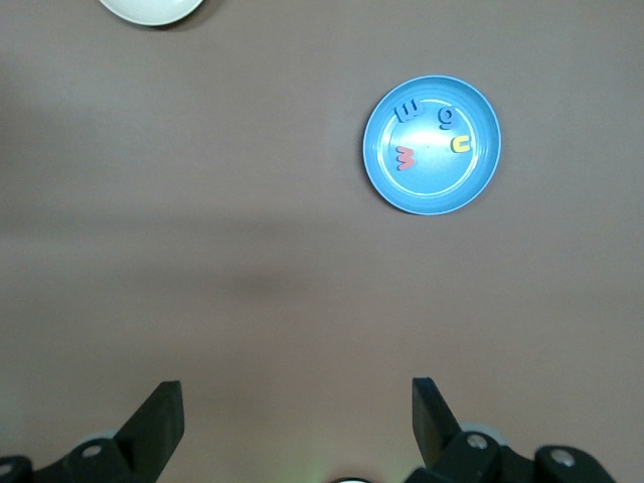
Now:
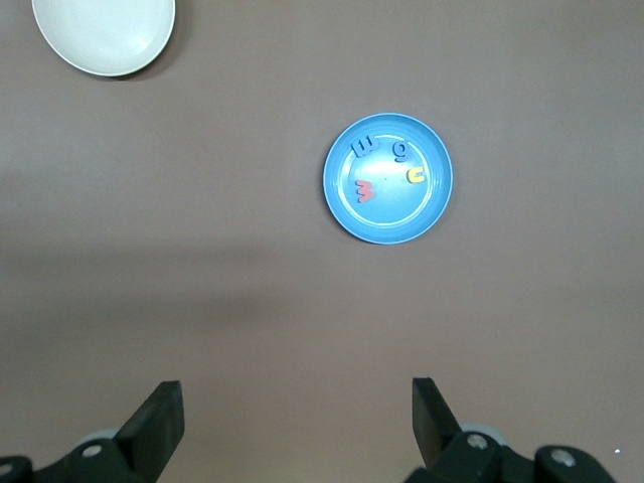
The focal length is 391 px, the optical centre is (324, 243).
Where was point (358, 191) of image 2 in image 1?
[398, 158]
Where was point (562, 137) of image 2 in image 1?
[628, 109]
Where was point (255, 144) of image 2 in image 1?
[294, 103]
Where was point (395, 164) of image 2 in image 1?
[440, 131]
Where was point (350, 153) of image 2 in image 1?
[393, 117]
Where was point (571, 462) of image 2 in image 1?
on the gripper
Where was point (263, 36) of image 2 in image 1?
out of view
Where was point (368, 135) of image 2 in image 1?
[414, 98]
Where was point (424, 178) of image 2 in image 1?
[469, 148]
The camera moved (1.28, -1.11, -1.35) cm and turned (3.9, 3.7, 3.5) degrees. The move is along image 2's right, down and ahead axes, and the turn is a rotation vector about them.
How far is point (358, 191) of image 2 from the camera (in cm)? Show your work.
Match in image 1: (398, 158)
Lens distortion: small
Corrected for the turn = (398, 158) rotated by (-3.9, -3.7, -3.5) degrees = (367, 183)
Parallax in x = 367 − 358 = 9 px, too small to triangulate
Depth by eye ≈ 60.7 cm
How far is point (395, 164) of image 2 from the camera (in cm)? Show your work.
Match in image 1: (440, 131)
Lens distortion: small
Corrected for the turn = (440, 131) rotated by (-3.9, -3.7, -3.5) degrees = (405, 155)
Parallax in x = 405 − 395 = 10 px
Pixels from centre = 405 − 324 = 81 px
Depth = (focal length × move right − pixels from centre × move ahead) ÷ parallax = (391 × 1.28 − 81 × (-1.35)) ÷ 10 = (500.48 − (-109.35)) ÷ 10 = 609.83 ÷ 10 = 61.0 cm
